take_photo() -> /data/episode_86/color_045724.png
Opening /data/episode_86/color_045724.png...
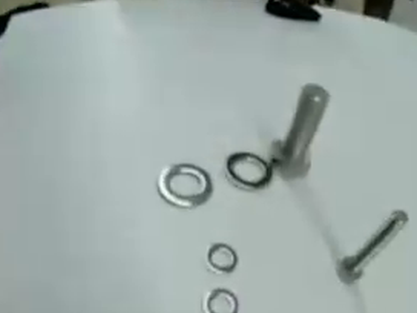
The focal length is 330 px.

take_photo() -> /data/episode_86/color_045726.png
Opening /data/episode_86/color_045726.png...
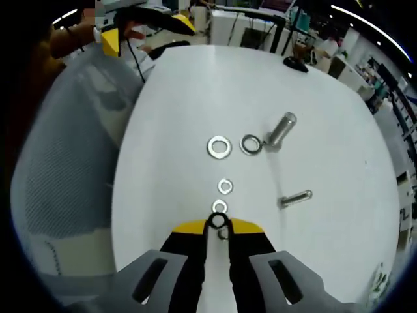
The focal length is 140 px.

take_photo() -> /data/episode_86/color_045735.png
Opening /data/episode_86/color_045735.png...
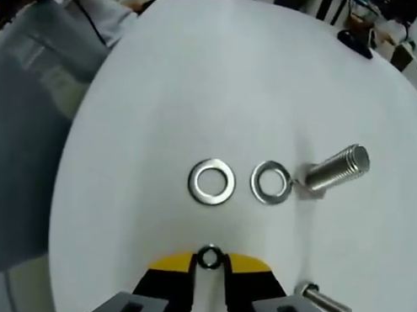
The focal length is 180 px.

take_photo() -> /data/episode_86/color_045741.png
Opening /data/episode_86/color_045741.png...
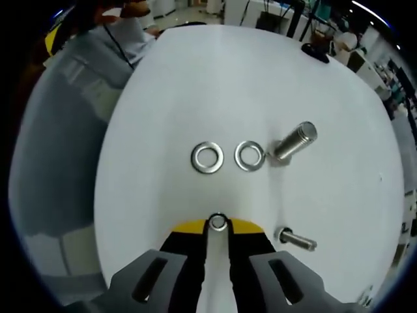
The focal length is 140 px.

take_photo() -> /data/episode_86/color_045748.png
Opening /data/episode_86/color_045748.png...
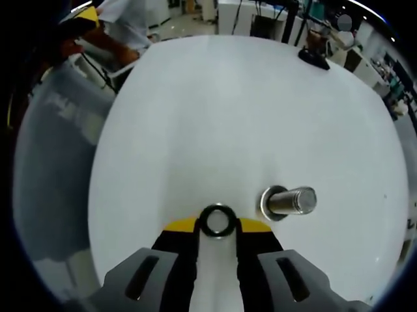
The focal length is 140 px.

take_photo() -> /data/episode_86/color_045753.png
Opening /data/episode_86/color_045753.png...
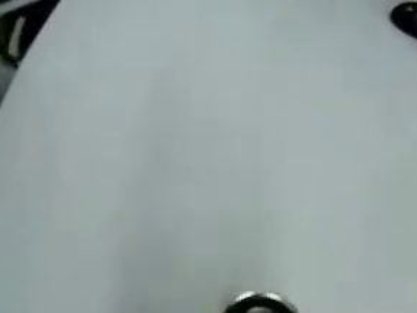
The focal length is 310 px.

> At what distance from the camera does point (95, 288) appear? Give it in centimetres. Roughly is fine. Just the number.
18
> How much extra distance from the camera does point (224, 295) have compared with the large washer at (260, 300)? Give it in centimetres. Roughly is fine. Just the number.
6
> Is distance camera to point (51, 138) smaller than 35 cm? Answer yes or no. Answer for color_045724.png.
yes
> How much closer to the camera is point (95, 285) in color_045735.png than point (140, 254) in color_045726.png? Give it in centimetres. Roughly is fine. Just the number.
3
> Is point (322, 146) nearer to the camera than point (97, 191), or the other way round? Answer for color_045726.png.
point (97, 191)
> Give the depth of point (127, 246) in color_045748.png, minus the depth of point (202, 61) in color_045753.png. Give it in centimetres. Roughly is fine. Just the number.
-15
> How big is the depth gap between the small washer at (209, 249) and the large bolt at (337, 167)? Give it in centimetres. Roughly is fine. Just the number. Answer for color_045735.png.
3
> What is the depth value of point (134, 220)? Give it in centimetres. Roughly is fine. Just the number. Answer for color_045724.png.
19
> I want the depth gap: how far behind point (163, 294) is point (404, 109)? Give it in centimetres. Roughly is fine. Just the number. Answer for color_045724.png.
21
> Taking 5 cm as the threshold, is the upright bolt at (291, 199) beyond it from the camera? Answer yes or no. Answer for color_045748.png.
yes
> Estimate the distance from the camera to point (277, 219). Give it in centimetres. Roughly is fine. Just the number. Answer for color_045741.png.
13
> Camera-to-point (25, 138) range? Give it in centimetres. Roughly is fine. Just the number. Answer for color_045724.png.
23
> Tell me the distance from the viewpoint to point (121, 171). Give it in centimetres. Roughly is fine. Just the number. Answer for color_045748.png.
15
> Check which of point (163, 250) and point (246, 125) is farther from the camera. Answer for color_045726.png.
point (246, 125)
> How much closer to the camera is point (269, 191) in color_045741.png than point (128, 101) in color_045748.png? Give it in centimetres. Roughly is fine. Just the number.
5
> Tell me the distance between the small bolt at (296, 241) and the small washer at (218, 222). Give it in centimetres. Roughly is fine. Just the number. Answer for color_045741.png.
8
